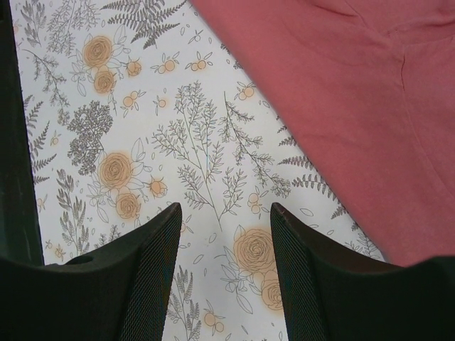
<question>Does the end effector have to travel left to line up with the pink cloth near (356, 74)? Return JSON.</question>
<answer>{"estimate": false}</answer>
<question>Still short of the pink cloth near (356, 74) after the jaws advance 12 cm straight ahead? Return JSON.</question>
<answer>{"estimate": true}</answer>
